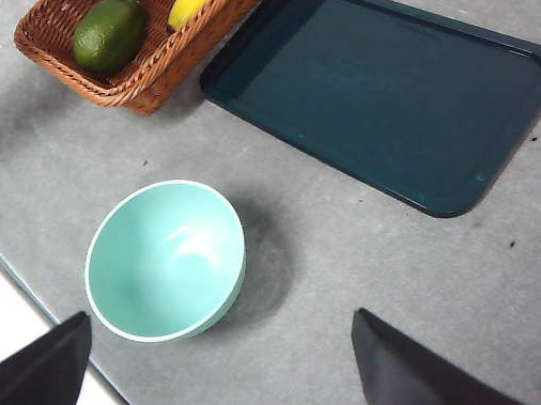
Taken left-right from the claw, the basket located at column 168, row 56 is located 0.05 m left.
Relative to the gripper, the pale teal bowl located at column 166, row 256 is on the left.
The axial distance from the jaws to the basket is 0.33 m.
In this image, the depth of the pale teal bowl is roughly 0.40 m.
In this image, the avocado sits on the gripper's left.
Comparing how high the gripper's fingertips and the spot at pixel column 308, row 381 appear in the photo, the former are higher.
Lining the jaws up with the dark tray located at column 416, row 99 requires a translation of 0.16 m right and 0.01 m up.
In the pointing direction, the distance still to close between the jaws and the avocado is 0.41 m.
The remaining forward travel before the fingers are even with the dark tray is 0.29 m.
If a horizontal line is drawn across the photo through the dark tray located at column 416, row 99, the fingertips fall below it.
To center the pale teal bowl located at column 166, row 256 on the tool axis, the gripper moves 0.05 m left and 0.11 m down.
